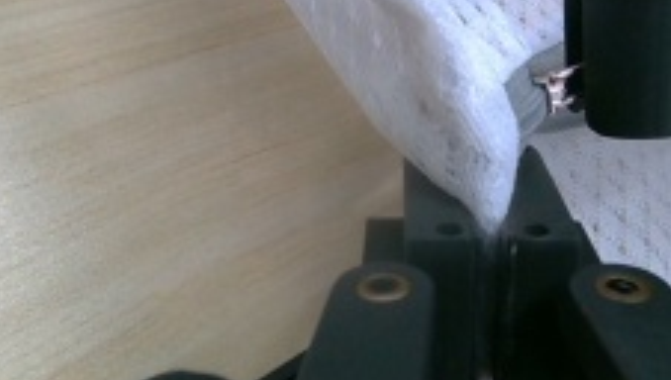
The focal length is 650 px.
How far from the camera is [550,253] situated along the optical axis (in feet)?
0.25

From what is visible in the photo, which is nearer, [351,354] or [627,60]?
[351,354]

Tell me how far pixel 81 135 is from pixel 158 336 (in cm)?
4.1

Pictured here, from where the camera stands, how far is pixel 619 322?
6.3cm

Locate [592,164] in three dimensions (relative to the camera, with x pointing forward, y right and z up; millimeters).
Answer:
(162, 67, 7)

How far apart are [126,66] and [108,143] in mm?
18

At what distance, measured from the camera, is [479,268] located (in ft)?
0.27

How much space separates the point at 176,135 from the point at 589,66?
86 mm

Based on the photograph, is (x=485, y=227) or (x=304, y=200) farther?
(x=304, y=200)

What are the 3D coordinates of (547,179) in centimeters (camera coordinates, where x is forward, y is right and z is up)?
(9.4, 3.2, 0.2)

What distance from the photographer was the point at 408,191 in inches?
3.68

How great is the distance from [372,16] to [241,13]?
0.07m

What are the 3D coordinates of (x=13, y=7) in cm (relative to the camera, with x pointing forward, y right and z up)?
(12.9, -6.2, 3.6)

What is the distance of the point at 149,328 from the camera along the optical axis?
4.98 inches

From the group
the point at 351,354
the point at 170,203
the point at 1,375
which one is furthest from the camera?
the point at 170,203

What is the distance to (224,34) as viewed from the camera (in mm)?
151

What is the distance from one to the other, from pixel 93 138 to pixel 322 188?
5.0 centimetres

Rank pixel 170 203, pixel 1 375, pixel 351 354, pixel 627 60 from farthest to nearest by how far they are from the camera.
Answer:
pixel 170 203
pixel 1 375
pixel 627 60
pixel 351 354

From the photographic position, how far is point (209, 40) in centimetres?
14.9

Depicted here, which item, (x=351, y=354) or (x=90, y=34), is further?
(x=90, y=34)

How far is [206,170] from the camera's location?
14.1 centimetres

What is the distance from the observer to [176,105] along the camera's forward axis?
14.1cm

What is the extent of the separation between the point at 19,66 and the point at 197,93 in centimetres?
3.4
